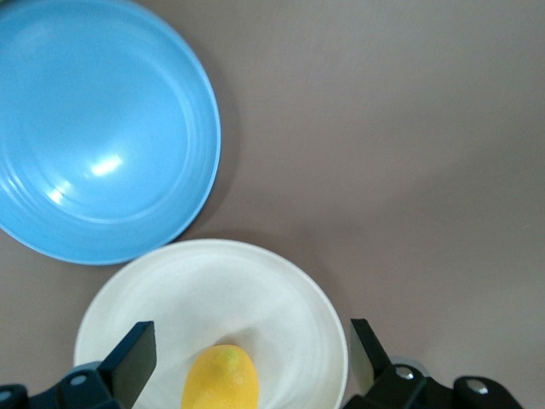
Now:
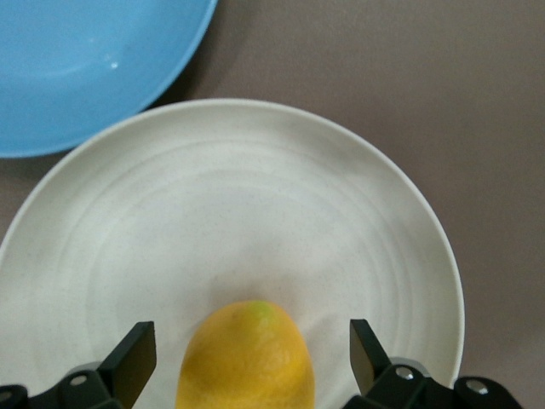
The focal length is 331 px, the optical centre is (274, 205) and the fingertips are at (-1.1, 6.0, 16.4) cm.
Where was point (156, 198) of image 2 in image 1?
[171, 282]
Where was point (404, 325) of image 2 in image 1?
[318, 360]
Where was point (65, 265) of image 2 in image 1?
[116, 318]
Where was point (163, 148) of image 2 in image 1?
[176, 256]
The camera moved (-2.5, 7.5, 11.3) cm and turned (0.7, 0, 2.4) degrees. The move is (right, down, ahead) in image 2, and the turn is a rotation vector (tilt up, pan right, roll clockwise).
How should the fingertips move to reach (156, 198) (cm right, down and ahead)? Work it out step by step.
Same point in image 1: (171, 282)
Lens distortion: small
With the camera's turn undone = (171, 282) rotated by (-0.7, 0, -2.4) degrees = (174, 291)
Parallax in y = 291 − 198 = 93 px
Pixels from centre = 291 − 205 = 86 px
Depth = (focal length × move down − pixels from centre × move ahead) / parallax = (331 × 7.5 − 86 × 11.3) / 93 = (2482.5 − 971.8) / 93 = 1510.7 / 93 = 16.2 cm
Right of the camera = (x − centre x) × depth / focal length = (156 − 274) × 16.2 / 331 = -5.8 cm
Down from the camera = (y − centre y) × depth / focal length = (198 − 205) × 16.2 / 331 = -0.3 cm
From the fingertips = (right, down, depth) − fingertips = (-5.8, -0.3, 16.2) − (-1.1, 6.0, 16.4) = (-4.7, -6.3, -0.2) cm
Between the fingers? no
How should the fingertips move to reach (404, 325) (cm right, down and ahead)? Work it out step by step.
Same point in image 1: (318, 360)
Lens distortion: small
With the camera's turn undone = (318, 360) rotated by (-0.7, 0, -2.4) degrees = (325, 363)
Parallax in x = 325 − 404 = -79 px
Pixels from centre = 325 − 274 = 51 px
Depth = (focal length × move right − pixels from centre × move ahead) / parallax = (331 × (-2.5) − 51 × 11.3) / (-79) = (-827.5 − 576.3) / (-79) = -1403.8 / (-79) = 17.8 cm
Right of the camera = (x − centre x) × depth / focal length = (404 − 274) × 17.8 / 331 = 7.0 cm
Down from the camera = (y − centre y) × depth / focal length = (325 − 205) × 17.8 / 331 = 6.5 cm
From the fingertips = (right, down, depth) − fingertips = (7.0, 6.5, 17.8) − (-1.1, 6.0, 16.4) = (8.1, 0.5, 1.4) cm
Between the fingers? no
